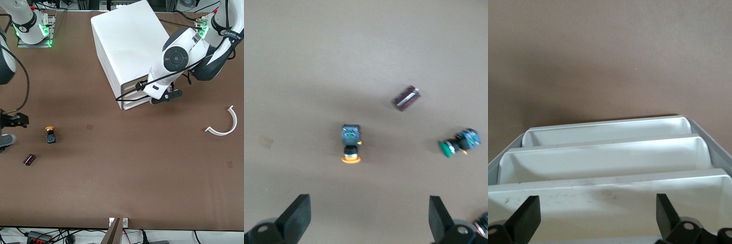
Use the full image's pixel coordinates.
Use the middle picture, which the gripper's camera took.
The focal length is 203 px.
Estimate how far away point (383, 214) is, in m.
0.488
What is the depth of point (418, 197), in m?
0.481
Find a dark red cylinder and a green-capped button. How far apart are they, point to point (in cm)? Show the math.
Dark red cylinder: pixel (405, 99), depth ≈ 40.4 cm
Green-capped button: pixel (457, 144), depth ≈ 42.9 cm
Offset across the image ≈ 14.6 cm
Depth offset = 42.9 − 40.4 = 2.5 cm
Total distance = √(offset across the image² + depth offset²) = √(14.6² + 2.5²) = 14.8 cm
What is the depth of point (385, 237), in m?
0.503
